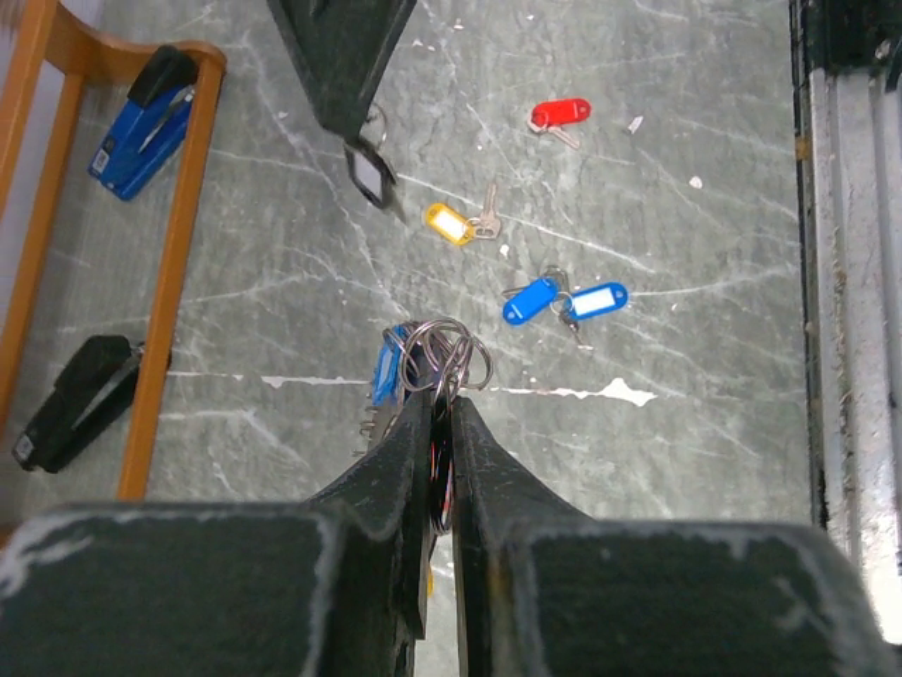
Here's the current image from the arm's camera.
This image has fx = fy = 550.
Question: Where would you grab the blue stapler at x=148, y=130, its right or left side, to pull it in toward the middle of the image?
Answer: right

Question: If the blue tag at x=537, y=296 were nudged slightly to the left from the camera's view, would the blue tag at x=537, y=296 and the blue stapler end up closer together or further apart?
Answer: closer together

